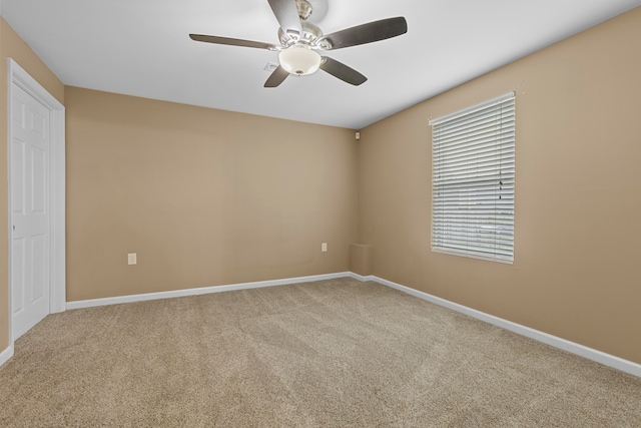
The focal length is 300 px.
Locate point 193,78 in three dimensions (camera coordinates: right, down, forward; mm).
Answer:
(-1263, -1348, 2996)

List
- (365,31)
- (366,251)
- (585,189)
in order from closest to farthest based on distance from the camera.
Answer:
(365,31) < (585,189) < (366,251)

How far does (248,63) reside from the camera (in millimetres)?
2691

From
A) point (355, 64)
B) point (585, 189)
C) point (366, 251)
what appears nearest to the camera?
point (585, 189)

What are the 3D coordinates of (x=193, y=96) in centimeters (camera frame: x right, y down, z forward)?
(-147, -136, 348)

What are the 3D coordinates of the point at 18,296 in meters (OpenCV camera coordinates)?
(-2.53, 0.69, 2.52)

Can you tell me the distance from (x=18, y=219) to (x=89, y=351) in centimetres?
128

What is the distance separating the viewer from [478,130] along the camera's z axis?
9.80 feet

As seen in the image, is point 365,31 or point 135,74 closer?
point 365,31

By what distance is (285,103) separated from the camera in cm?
369

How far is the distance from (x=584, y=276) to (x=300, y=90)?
9.86 ft

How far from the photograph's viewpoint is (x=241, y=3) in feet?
6.30

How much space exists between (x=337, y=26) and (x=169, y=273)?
3.22 m

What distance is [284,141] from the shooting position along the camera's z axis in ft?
14.2

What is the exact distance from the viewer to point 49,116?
120 inches

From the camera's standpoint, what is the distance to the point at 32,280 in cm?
277

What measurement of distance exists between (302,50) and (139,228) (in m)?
2.88

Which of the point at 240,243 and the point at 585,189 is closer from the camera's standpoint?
the point at 585,189

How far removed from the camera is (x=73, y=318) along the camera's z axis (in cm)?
296

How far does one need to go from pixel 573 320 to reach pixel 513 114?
1.74 metres

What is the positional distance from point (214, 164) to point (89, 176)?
133cm

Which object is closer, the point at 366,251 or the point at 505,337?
the point at 505,337

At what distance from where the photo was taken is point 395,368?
2031 millimetres
